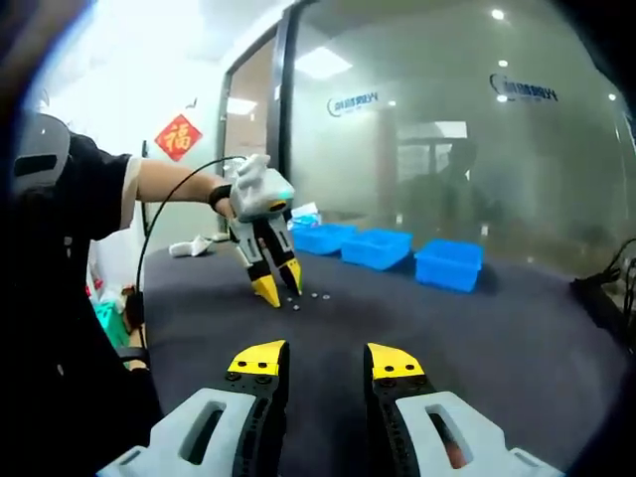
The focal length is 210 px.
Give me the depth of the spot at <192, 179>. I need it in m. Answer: 0.267 m.
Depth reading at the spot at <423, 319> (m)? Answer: 0.236 m.
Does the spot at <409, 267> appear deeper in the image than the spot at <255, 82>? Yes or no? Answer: No.
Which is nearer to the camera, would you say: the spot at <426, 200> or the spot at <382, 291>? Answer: The spot at <382, 291>.
